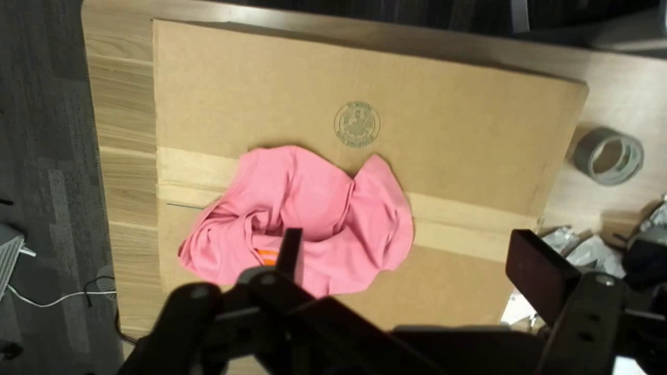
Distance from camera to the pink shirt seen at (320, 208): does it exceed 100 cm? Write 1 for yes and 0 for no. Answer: 0
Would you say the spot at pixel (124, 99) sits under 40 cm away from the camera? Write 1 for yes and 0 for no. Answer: 0
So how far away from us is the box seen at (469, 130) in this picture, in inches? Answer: 16.5
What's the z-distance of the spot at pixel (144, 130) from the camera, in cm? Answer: 72.9
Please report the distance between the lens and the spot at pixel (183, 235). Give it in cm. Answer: 49.0
